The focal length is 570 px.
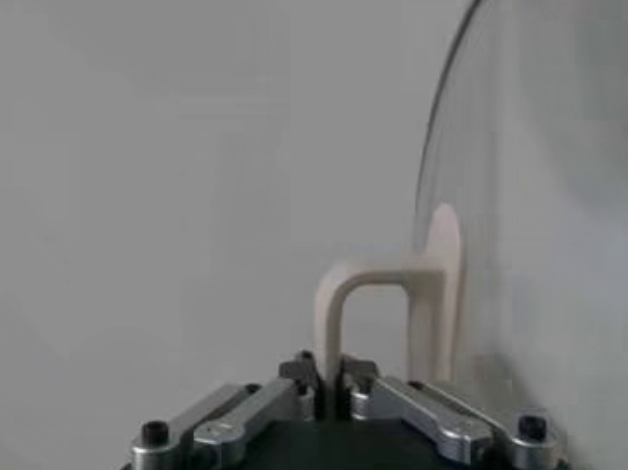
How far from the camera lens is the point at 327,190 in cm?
62.1

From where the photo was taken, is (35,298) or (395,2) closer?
(395,2)

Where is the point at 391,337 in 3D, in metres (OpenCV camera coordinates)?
(0.090, 0.119, 0.662)

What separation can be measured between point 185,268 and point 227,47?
243 mm

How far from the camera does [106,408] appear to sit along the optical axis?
66.8 cm

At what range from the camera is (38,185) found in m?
0.606

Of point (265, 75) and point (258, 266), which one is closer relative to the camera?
point (265, 75)

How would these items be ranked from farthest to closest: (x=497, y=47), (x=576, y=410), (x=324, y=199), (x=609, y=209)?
(x=324, y=199) > (x=497, y=47) > (x=576, y=410) > (x=609, y=209)

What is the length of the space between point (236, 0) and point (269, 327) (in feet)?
1.162

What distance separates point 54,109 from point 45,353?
0.915ft

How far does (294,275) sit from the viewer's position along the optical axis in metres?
0.641

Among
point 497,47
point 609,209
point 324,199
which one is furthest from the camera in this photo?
point 324,199

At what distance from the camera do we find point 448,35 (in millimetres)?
590

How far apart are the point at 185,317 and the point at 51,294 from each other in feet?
0.507

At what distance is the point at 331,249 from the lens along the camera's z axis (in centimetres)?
63.6

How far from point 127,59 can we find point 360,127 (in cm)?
25.3

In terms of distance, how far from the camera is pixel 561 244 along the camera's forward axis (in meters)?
0.461

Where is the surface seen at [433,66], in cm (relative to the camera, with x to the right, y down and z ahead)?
(12.4, -17.6, 59.6)

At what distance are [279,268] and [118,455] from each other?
1.007 ft

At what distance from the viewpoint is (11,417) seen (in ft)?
2.183

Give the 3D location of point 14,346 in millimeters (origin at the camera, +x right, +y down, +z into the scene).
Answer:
(-347, 129, 645)

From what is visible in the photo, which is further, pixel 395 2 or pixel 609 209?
pixel 395 2

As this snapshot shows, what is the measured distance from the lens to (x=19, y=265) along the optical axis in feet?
2.048
